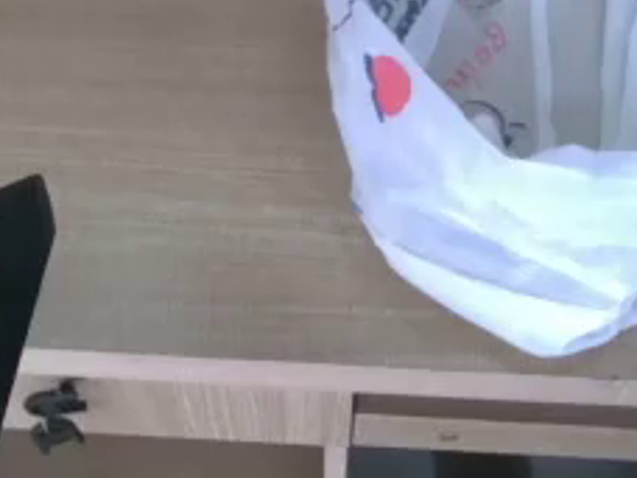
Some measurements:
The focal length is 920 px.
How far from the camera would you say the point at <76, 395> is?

45.4 centimeters.

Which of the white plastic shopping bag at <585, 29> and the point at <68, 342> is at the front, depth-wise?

The point at <68, 342>.

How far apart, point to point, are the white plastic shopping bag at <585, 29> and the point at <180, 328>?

28.7 centimeters.

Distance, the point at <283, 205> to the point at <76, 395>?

14.0 centimeters.

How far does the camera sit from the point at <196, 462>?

97.8 centimeters.

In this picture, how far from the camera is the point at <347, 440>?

52.5 centimeters.

